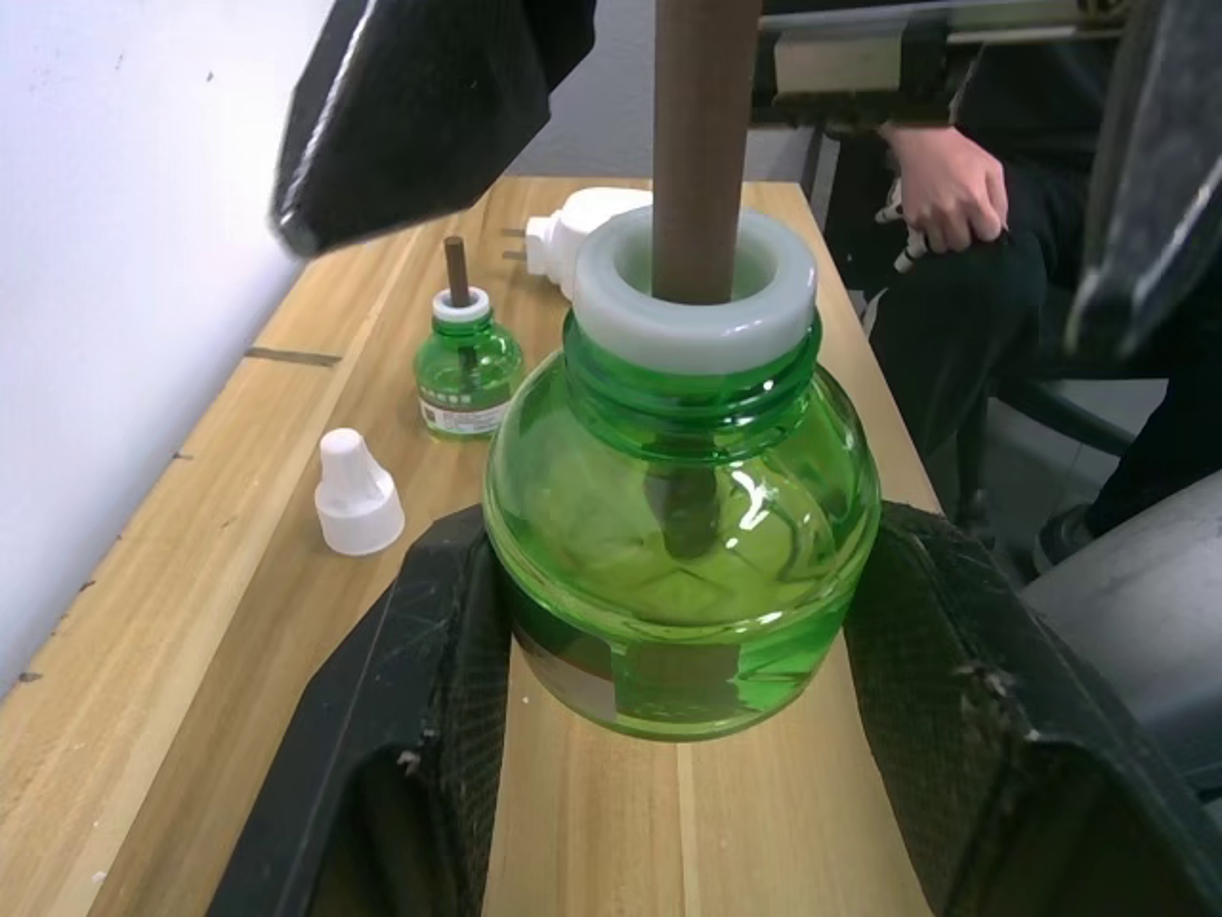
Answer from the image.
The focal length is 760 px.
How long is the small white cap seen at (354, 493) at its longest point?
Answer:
4.4 centimeters
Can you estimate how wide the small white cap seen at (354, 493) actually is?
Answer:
2.6 centimeters
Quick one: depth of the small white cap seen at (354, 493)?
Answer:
25.2 centimeters
